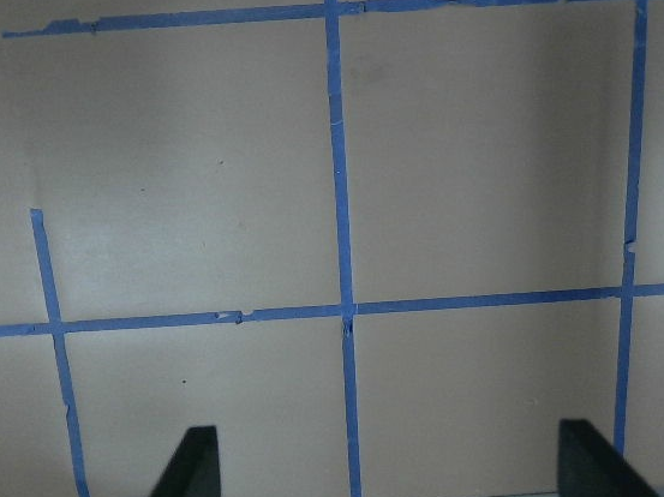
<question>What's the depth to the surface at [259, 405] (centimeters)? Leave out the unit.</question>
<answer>49.6</answer>
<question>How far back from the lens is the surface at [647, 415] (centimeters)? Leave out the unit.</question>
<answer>49.7</answer>
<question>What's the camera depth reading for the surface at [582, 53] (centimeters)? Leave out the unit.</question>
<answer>42.2</answer>
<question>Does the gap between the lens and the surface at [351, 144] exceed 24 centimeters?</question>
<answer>yes</answer>
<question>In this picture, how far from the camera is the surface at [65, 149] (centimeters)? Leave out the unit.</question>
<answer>44.2</answer>
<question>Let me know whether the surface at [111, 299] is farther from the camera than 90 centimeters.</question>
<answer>no</answer>
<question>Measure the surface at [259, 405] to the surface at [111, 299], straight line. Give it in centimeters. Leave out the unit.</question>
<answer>15.6</answer>
